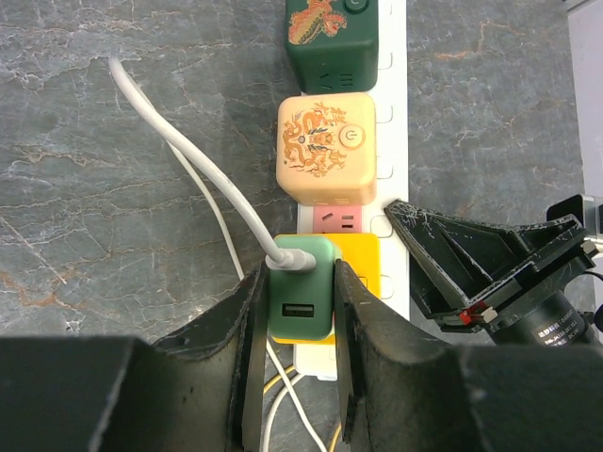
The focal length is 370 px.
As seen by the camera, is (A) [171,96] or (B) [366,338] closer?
(B) [366,338]

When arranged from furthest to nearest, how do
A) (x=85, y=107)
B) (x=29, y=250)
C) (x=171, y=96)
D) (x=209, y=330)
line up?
(x=171, y=96) → (x=85, y=107) → (x=29, y=250) → (x=209, y=330)

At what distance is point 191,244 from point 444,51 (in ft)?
1.115

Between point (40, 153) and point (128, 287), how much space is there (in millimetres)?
93

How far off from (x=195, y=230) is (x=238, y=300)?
0.161 metres

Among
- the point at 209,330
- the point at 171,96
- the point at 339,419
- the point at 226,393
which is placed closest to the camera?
the point at 226,393

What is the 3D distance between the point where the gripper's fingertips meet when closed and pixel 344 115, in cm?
10.1

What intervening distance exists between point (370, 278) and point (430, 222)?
77 millimetres

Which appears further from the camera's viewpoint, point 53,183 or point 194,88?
point 194,88

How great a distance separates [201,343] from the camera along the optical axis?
2.89 inches

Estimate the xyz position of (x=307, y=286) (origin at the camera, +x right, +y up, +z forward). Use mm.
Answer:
(0, -22, 139)

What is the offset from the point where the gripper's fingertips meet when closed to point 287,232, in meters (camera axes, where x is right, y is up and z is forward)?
(-0.013, 0.015, 0.136)

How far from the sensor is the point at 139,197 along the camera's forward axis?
237mm

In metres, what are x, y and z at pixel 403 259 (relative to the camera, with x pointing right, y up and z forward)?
(0.066, -0.022, 0.251)

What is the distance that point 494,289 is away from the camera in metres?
0.224

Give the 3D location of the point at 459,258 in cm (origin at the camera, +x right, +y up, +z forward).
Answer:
(9.9, -2.0, 23.8)

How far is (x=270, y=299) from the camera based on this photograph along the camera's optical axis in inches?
5.47

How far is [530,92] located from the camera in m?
0.475

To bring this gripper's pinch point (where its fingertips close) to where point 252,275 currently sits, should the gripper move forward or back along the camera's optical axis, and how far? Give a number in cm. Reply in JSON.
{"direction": "back", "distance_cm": 2.2}

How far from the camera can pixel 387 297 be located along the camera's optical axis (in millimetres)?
247

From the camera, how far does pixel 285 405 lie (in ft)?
0.886

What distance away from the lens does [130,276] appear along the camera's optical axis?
0.230 metres

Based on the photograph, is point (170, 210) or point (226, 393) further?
point (170, 210)

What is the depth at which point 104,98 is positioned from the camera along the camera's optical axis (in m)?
0.232

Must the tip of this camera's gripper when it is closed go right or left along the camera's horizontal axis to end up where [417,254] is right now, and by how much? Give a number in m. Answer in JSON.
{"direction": "right", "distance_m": 0.074}

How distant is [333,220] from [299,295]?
0.380ft

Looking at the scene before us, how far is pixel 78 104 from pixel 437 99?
0.326 metres
